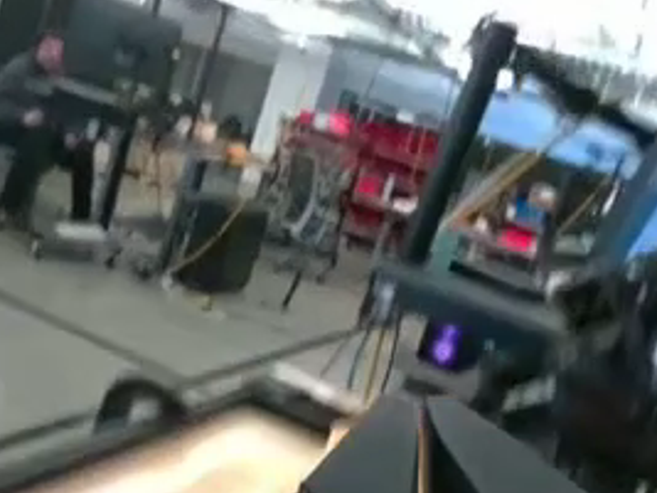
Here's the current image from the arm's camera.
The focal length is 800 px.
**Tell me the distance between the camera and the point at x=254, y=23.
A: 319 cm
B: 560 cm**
B

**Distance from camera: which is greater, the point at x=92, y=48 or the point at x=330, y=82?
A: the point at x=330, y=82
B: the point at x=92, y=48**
A

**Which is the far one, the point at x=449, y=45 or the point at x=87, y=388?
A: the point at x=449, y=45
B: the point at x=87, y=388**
A

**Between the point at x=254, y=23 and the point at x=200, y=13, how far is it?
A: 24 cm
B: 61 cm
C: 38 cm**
C

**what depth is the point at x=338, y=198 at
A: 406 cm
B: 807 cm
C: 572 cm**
C

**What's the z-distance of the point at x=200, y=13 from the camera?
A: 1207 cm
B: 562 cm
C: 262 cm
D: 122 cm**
B

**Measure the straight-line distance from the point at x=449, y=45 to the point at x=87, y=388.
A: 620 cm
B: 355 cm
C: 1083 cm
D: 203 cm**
B

